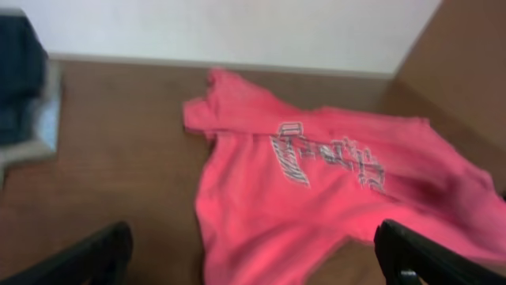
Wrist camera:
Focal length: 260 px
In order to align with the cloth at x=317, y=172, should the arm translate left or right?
right
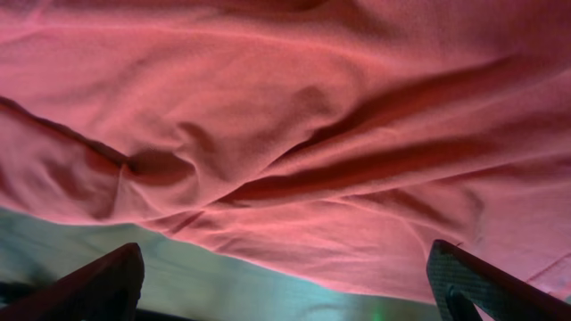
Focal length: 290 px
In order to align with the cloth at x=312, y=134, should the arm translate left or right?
right
